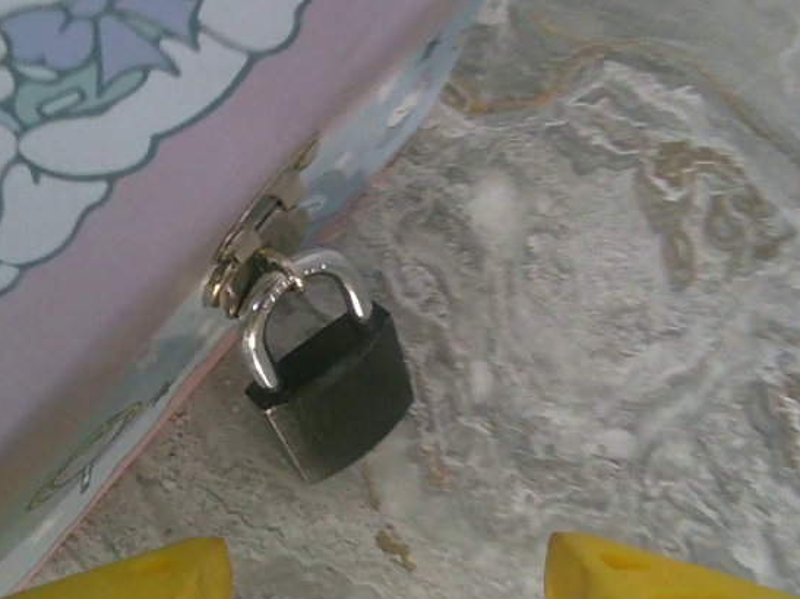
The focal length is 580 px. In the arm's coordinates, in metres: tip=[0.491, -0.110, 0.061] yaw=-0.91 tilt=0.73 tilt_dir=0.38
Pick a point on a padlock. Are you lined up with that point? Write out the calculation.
Padlock: at (328, 380)
Where the gripper would land if it went straight down: (344, 548)
Error right in the image ≈ -0.008 m
Error up in the image ≈ 0.033 m
Image right, in the arm's axes = (cos(yaw), sin(yaw)) = (cos(-0.91), sin(-0.91)) = (0.614, -0.790)
Image up, in the arm's axes = (-sin(yaw), cos(yaw)) = (0.790, 0.614)
Move = error right × image right + error up × image up = -0.008 × (0.614, -0.790) + 0.033 × (0.790, 0.614) = (0.021, 0.027) m
Target = tip + move = (0.491, -0.110) + (0.021, 0.027) = (0.512, -0.083) m
Length of the move = √(0.021² + 0.027²) = 0.034 m
Lined up (within 0.02 m)? 0.034 ≥ 0.02, so no
